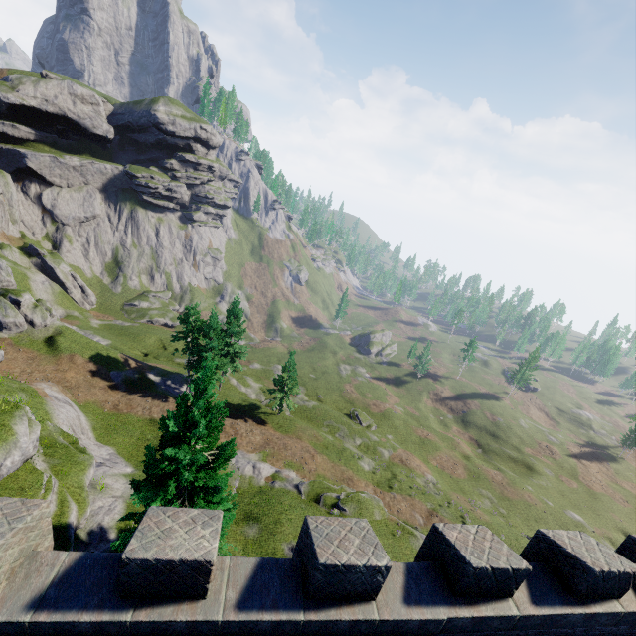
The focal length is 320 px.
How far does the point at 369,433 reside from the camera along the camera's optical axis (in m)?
51.2

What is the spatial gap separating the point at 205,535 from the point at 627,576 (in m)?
8.65

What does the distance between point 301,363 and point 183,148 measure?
56467 mm

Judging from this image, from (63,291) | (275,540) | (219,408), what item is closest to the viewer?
(219,408)

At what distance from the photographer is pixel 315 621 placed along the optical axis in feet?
17.5

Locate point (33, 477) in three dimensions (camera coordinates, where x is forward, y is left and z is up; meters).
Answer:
(17.11, 15.32, -8.58)

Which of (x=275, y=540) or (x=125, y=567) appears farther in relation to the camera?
(x=275, y=540)

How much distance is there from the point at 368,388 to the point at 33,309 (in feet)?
188

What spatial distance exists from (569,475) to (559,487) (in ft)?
20.9

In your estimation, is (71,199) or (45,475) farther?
(71,199)

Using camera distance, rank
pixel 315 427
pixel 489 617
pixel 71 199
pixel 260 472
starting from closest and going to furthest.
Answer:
pixel 489 617
pixel 260 472
pixel 315 427
pixel 71 199

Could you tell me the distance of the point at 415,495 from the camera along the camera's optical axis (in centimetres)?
3894

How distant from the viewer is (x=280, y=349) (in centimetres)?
7656

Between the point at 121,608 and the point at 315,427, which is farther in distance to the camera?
the point at 315,427

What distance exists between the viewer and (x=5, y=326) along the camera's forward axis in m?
34.8

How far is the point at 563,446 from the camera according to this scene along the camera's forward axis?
67.0 m

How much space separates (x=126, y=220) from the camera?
7069cm

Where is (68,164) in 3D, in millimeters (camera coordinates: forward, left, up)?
(62094, 48802, 29980)

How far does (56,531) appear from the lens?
16.6 metres

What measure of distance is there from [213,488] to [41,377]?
102 feet

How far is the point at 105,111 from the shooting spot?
223ft

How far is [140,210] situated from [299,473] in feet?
221

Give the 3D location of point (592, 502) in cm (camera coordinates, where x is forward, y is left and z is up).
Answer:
(5297, -4577, -3071)
